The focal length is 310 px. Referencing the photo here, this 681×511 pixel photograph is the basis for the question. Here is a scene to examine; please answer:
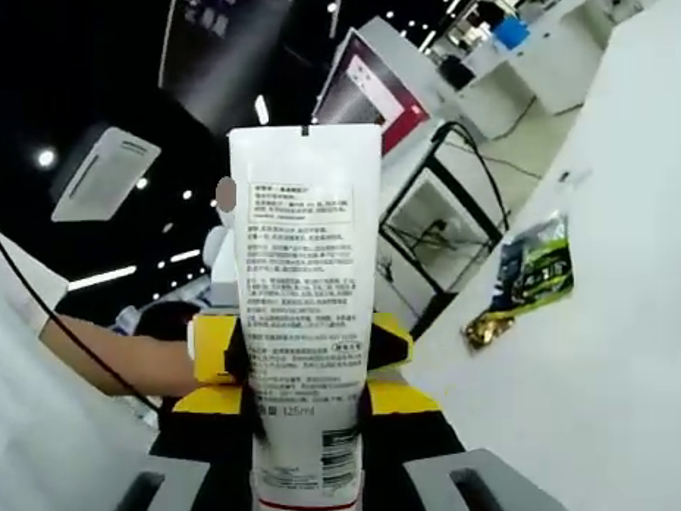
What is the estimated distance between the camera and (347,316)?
0.327 feet

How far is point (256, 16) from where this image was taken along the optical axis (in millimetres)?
467

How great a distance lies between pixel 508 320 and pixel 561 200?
0.671 feet

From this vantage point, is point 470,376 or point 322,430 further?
point 470,376

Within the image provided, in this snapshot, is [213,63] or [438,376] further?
[213,63]

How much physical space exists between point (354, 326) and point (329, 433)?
0.138ft

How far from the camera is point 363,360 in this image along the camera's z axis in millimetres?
101

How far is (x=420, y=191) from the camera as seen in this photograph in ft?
6.51

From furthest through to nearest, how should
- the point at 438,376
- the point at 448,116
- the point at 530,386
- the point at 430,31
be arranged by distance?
the point at 430,31, the point at 448,116, the point at 438,376, the point at 530,386

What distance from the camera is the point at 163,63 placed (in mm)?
643

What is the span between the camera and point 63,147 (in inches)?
60.33

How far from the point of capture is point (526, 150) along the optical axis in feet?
7.67

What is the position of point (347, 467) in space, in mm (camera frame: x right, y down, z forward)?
(5, 83, 101)

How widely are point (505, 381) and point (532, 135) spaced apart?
9.851ft

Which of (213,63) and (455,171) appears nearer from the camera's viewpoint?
(213,63)

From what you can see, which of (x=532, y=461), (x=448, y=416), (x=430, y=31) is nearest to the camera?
(x=532, y=461)

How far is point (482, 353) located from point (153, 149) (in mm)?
2892

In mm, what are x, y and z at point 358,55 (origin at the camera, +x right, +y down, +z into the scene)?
(44, -378, 500)

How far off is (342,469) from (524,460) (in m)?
0.17

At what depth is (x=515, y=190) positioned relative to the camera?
6.711 ft

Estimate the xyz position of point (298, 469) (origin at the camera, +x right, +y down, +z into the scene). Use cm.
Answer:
(-1.4, 8.5, 10.1)

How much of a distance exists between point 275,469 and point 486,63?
3.51 meters

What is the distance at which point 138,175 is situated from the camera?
2.39 metres
